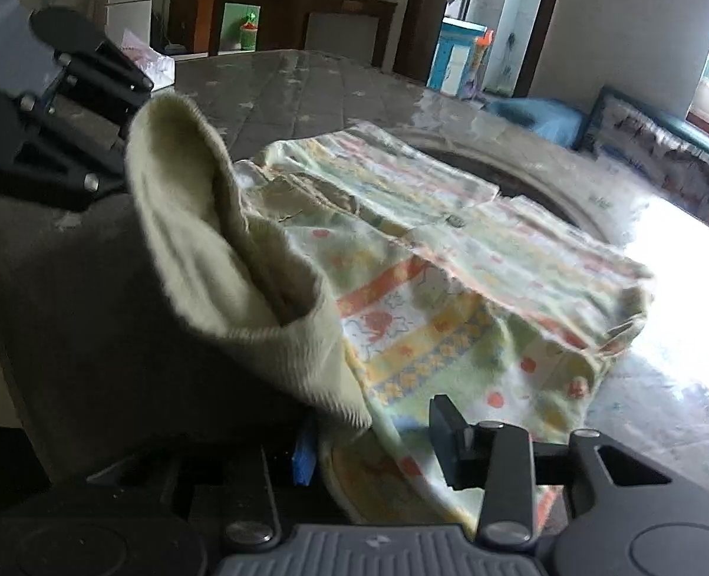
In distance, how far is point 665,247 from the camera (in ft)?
1.280

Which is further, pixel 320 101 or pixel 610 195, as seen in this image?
pixel 320 101

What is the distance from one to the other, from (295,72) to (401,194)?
0.430 meters

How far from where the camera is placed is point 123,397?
16.5cm

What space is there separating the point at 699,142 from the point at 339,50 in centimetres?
216.6

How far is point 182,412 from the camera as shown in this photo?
0.165 meters

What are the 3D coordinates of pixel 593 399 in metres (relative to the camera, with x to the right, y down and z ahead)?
(0.129, 0.060, 0.207)

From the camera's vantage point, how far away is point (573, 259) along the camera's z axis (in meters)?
0.324

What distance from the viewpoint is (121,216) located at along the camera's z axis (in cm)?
26.7

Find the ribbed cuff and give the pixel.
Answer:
(237, 292)

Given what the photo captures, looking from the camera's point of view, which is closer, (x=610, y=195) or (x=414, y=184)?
(x=414, y=184)

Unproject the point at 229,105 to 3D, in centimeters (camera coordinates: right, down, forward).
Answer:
(-15.2, -21.9, 47.8)

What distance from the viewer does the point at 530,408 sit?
18.3 centimetres

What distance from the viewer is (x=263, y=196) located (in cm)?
28.1

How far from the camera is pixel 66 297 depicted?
20.3 cm

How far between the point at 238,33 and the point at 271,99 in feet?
13.250

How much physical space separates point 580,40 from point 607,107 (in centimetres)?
41.8

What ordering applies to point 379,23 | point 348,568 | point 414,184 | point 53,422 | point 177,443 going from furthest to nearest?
point 379,23 > point 414,184 > point 53,422 > point 177,443 > point 348,568
